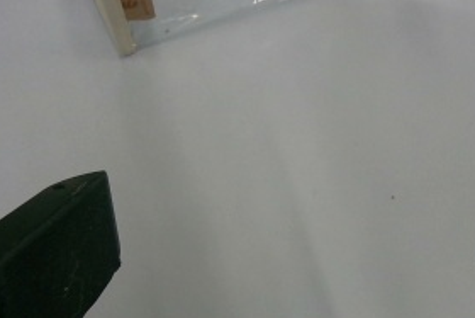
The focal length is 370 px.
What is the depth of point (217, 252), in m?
0.231
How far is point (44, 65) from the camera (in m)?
0.250
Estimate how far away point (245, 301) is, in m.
0.227
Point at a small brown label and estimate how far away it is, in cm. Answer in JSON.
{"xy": [139, 11], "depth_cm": 22.0}
